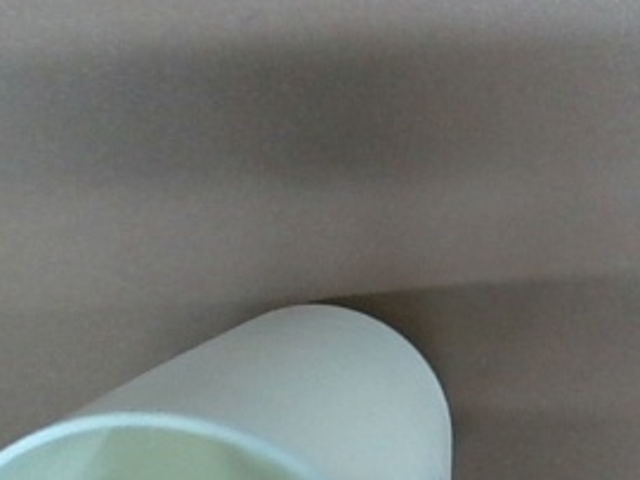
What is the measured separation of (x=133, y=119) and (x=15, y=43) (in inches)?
1.15

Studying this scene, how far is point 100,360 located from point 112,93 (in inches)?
2.35

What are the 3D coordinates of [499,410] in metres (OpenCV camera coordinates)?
(0.039, 0.037, 0.197)

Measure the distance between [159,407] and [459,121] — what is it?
0.086 metres

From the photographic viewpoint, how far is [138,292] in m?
0.211

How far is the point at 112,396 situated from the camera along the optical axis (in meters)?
0.148

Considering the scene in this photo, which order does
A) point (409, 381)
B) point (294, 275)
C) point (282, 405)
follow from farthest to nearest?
point (294, 275)
point (409, 381)
point (282, 405)

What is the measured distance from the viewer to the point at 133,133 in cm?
20.3

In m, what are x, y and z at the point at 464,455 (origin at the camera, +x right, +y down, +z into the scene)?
(0.032, 0.048, 0.202)

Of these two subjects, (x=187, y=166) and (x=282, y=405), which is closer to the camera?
(x=282, y=405)

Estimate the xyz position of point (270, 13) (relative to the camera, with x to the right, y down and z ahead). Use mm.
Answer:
(-10, -46, 190)

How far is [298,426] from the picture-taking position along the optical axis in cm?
13.6

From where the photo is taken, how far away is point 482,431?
0.654ft

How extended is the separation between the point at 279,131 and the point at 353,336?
0.046 m

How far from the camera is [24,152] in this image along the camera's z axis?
0.210 m

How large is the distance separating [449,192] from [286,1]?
0.168 ft

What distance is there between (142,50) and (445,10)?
6.4 centimetres

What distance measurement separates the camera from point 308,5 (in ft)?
0.616

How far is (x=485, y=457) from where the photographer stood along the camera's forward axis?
0.658 ft

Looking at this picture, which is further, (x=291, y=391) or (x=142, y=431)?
(x=142, y=431)

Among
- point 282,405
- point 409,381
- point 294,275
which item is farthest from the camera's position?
point 294,275

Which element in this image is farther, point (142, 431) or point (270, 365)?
point (142, 431)

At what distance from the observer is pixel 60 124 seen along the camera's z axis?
20.7 centimetres
